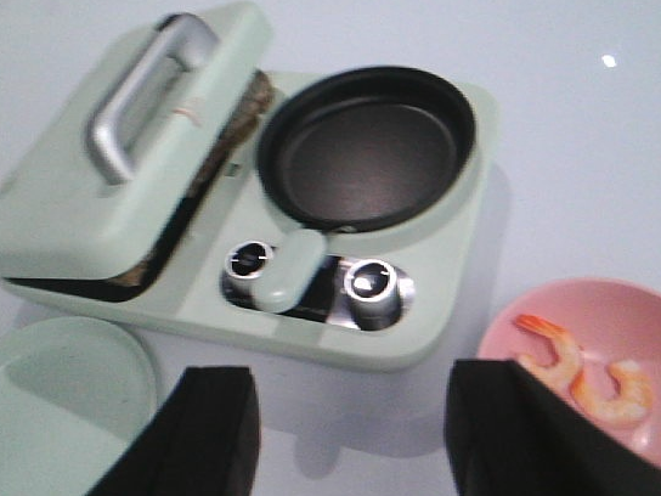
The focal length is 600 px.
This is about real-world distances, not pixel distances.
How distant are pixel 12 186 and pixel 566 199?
16.50 inches

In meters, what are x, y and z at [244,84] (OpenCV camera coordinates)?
(-0.065, -0.125, 0.458)

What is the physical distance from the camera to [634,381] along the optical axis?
1.177 ft

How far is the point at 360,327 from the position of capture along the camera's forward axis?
370 mm

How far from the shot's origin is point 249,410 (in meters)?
0.10

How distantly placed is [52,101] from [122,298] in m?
0.37

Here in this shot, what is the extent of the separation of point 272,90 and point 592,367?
33.8cm

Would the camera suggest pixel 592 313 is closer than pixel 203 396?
No

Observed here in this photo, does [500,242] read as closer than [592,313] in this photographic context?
No

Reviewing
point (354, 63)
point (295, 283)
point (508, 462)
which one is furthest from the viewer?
point (354, 63)

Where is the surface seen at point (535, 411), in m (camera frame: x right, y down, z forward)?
(0.029, 0.023, 0.086)

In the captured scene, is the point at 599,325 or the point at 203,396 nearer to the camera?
the point at 203,396

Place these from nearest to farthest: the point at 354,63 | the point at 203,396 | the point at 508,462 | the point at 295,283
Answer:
1. the point at 508,462
2. the point at 203,396
3. the point at 295,283
4. the point at 354,63

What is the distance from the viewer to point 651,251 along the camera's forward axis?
42.7cm

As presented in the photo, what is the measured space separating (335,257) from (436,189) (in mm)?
82

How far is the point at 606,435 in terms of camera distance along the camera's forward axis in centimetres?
7.8

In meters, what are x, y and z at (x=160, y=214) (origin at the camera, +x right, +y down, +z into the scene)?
(-0.109, -0.022, 0.387)

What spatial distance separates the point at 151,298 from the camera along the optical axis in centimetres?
41.6

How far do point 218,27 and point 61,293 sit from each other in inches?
9.16

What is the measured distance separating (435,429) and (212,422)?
0.32 metres

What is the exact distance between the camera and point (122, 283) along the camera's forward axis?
41.9cm

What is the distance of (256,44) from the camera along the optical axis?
1.543 feet

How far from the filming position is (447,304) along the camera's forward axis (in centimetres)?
36.9
